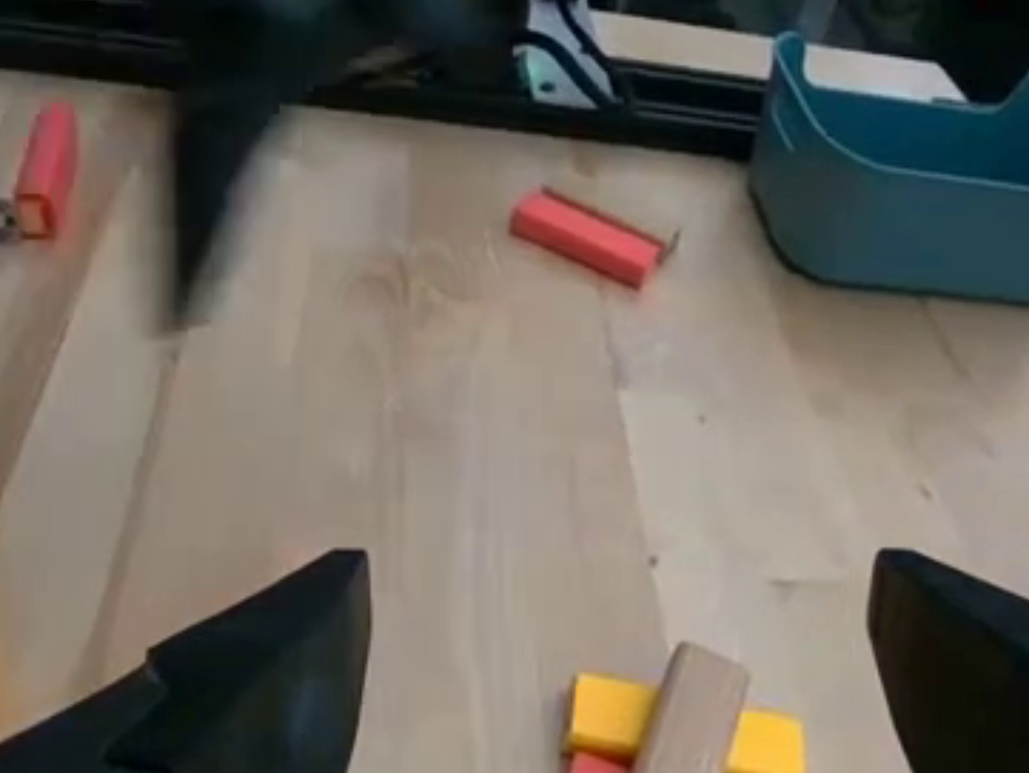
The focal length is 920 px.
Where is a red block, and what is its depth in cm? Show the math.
Position in the image: (554, 223)
Edge pixels: (518, 208), (653, 267)
Span in the image = √((653 - 518)² + (267 - 208)²) = 147 px
Actual span ≈ 7.6 cm
Distance from the camera = focal length × actual span / span in the image = 920 × 7.6 / 147 = 47.6 cm
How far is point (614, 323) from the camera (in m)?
0.445
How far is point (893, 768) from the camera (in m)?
0.311
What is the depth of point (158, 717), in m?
0.068
